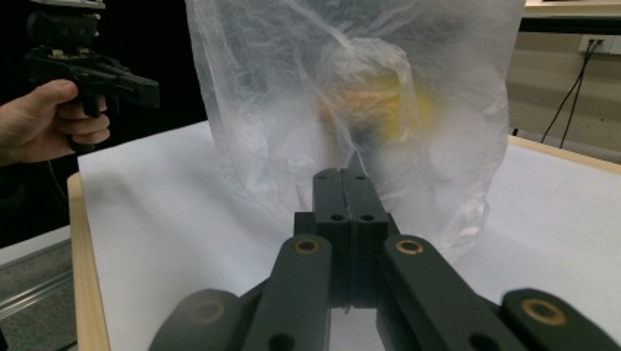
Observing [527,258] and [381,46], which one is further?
[527,258]

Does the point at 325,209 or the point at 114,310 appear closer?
the point at 325,209

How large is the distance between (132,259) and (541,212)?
1.311ft

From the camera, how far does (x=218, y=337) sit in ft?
0.158

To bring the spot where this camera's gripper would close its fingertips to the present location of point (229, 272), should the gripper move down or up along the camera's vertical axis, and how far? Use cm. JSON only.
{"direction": "down", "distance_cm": 7.9}

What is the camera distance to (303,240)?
0.074 meters

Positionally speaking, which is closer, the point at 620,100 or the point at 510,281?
the point at 510,281

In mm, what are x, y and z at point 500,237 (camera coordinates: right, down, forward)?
(173, 57, 287)

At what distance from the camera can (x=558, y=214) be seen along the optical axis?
30.7 cm

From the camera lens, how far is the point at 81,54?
34.0 centimetres

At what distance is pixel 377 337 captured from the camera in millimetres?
217

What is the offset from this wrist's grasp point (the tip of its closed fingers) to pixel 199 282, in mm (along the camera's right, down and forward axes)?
(-103, 86, 159)

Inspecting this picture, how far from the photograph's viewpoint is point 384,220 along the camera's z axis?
0.081 m

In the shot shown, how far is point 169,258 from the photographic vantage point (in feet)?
0.988

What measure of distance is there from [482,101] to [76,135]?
40.2cm

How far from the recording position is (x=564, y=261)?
0.259 meters

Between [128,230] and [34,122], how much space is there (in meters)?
0.146

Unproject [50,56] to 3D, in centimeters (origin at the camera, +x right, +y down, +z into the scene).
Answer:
(-25.9, -11.9, 31.5)

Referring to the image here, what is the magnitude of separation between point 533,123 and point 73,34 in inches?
66.45

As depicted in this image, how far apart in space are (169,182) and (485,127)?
378mm

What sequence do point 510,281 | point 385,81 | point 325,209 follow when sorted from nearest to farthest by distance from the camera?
point 325,209 < point 385,81 < point 510,281

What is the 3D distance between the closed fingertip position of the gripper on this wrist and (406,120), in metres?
0.089

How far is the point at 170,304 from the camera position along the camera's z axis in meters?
0.254

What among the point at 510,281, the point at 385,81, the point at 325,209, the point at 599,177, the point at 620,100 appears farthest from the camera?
the point at 620,100

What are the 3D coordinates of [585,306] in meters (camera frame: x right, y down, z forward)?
(0.194, 0.093, 0.224)

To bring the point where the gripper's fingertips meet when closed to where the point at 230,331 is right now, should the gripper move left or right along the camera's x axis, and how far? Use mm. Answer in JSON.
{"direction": "left", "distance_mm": 21}

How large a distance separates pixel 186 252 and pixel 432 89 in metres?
0.257
